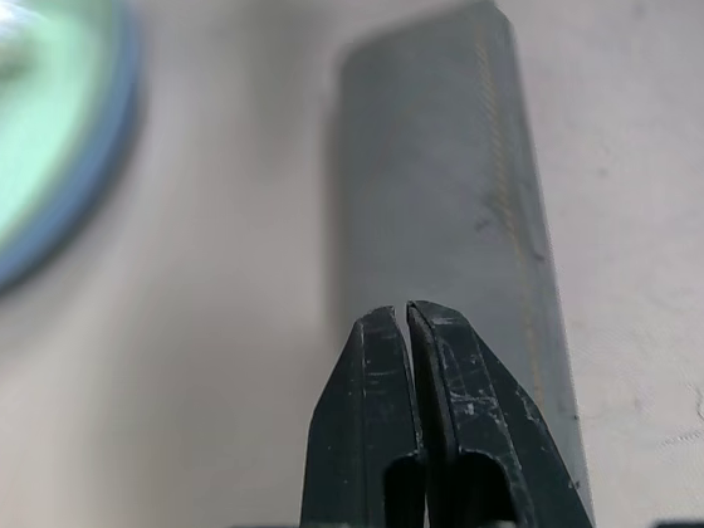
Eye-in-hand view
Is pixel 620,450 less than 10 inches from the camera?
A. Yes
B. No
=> A. Yes
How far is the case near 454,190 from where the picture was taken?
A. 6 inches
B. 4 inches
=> A. 6 inches
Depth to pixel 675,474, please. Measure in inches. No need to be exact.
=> 5 inches.
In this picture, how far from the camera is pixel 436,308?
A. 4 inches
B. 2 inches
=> A. 4 inches
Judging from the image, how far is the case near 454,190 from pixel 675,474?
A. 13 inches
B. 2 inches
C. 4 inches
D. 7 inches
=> C. 4 inches
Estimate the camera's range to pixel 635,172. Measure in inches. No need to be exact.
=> 6 inches.
